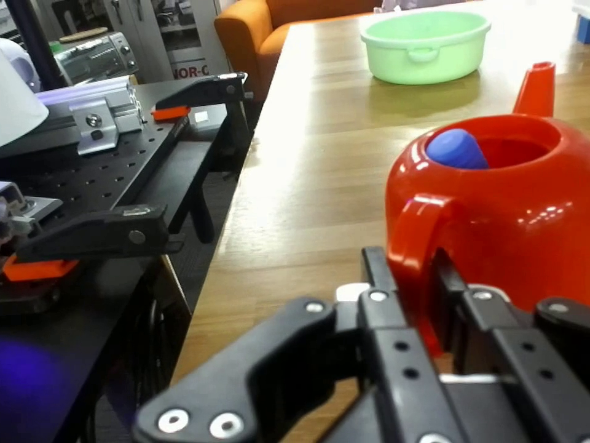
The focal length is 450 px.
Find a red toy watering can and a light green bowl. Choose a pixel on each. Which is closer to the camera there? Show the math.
Red toy watering can: pixel (518, 217), depth ≈ 16.5 cm
Light green bowl: pixel (425, 45), depth ≈ 48.9 cm
Comparison: 16.5 < 48.9
Answer: red toy watering can
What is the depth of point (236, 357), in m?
0.099
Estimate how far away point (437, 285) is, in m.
0.152
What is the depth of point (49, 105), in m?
0.420
